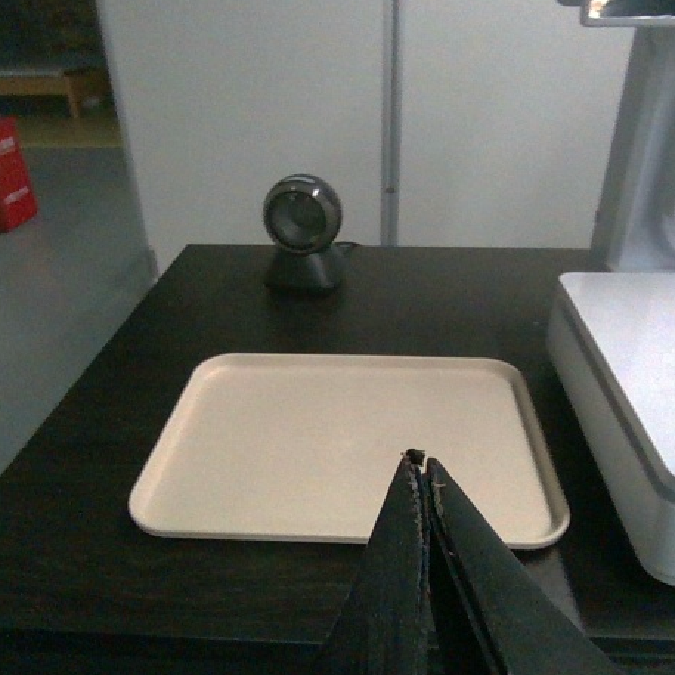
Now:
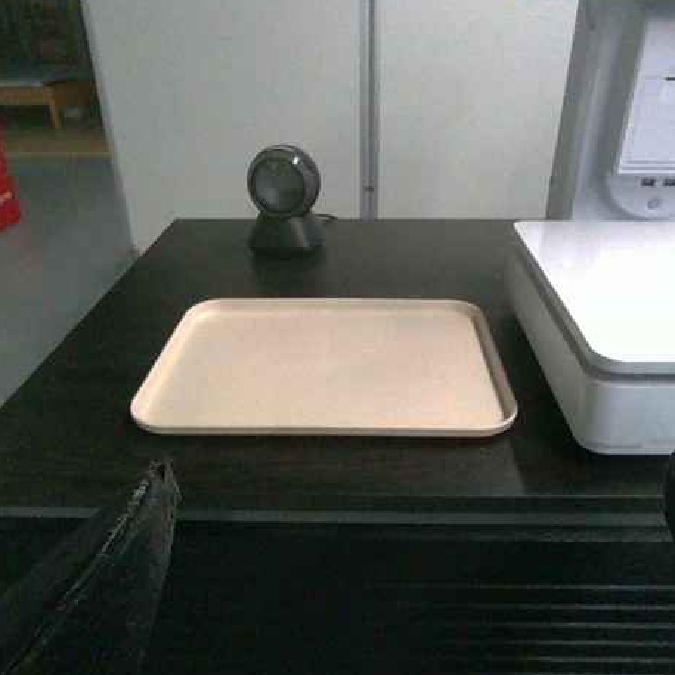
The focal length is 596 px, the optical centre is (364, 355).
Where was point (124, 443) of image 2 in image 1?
[121, 547]
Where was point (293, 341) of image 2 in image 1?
[312, 409]
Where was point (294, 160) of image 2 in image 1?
[314, 192]
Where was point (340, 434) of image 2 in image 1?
[365, 541]
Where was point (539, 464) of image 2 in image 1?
[596, 590]
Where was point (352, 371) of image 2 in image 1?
[378, 452]
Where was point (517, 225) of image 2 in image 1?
[563, 277]
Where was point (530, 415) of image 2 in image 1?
[582, 519]
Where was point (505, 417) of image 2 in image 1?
[556, 524]
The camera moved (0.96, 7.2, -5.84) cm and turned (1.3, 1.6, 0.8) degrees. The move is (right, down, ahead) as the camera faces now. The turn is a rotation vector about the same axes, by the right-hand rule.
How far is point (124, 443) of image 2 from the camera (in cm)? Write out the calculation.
In image 1: (121, 547)
Lens distortion: small
Without the rotation = (121, 547) rotated by (-1.3, -1.6, -0.8) degrees = (102, 568)
Parallax in y = 568 - 443 = 125 px
Pixels from centre = 568 - 355 = 213 px
Depth = (focal length * move down - pixels from centre * move ahead) / parallax = (596 * 7.2 - 213 * (-5.84)) / 125 = (4291.2 - (-1243.92)) / 125 = 5535.12 / 125 = 44.3 cm
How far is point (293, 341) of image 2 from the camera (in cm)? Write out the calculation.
In image 1: (312, 409)
Lens distortion: small
Without the rotation = (312, 409) rotated by (-1.3, -1.6, -0.8) degrees = (296, 424)
Parallax in y = 424 - 341 = 83 px
Pixels from centre = 424 - 355 = 69 px
Depth = (focal length * move down - pixels from centre * move ahead) / parallax = (596 * 7.2 - 69 * (-5.84)) / 83 = (4291.2 - (-402.96)) / 83 = 4694.16 / 83 = 56.6 cm
